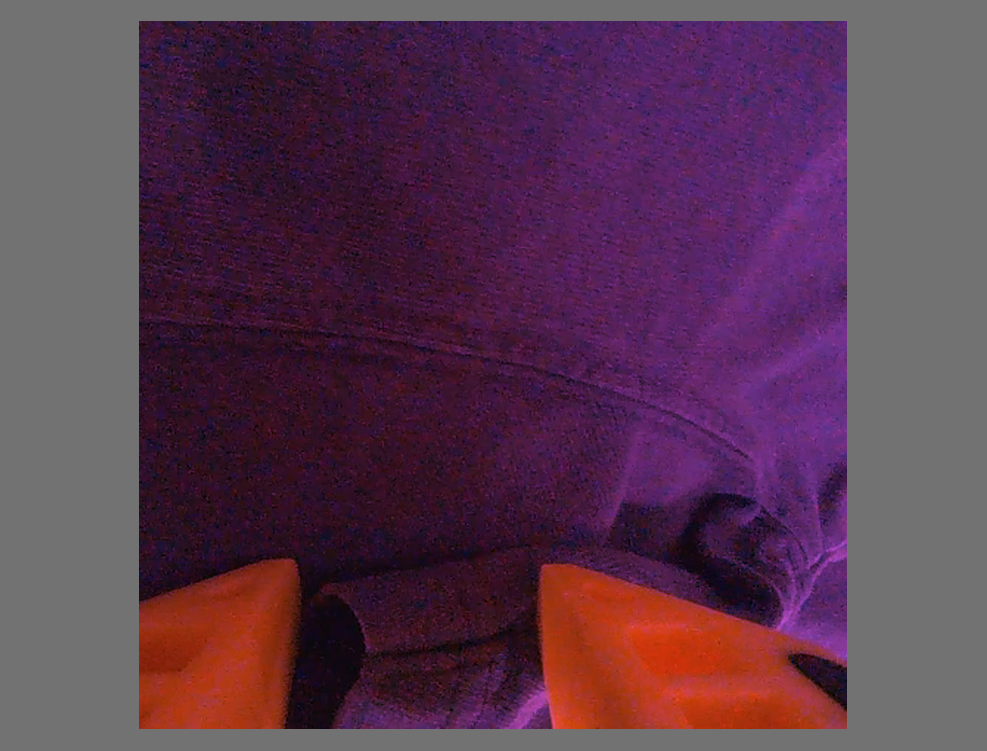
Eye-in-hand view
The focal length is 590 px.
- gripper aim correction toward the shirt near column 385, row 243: Left by 5 millimeters and up by 53 millimeters.
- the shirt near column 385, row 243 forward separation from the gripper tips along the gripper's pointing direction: 12 millimeters.
